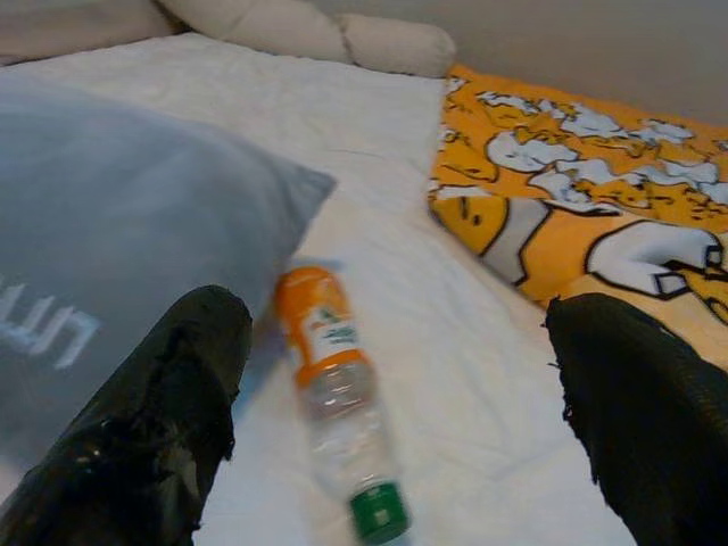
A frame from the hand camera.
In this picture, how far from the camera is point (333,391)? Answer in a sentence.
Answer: Point (333,391) sits about 287 mm away.
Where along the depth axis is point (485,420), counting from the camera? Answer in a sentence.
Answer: It's roughly 327 mm from the lens.
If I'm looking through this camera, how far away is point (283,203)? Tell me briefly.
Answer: About 332 mm.
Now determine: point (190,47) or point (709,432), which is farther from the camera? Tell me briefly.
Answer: Point (190,47), by depth.
